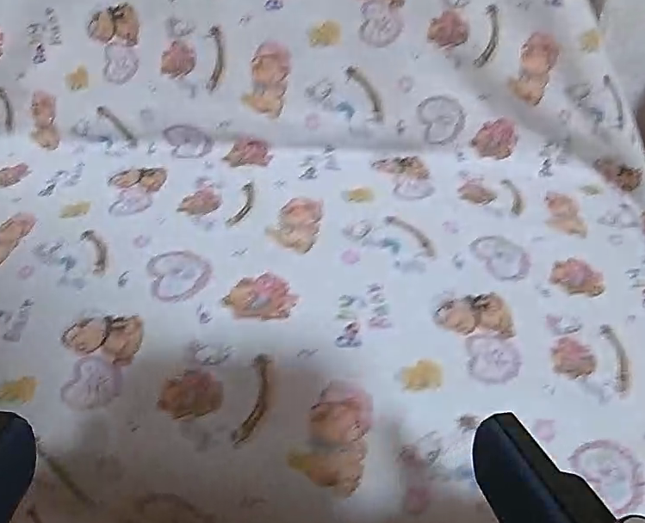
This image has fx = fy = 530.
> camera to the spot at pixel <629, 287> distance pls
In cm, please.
26
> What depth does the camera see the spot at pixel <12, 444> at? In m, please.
0.09
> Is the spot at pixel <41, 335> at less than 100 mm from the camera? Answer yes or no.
No.
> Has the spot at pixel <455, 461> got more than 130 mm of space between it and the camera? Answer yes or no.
Yes.
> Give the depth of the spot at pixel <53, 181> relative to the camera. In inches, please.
12
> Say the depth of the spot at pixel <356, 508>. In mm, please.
167
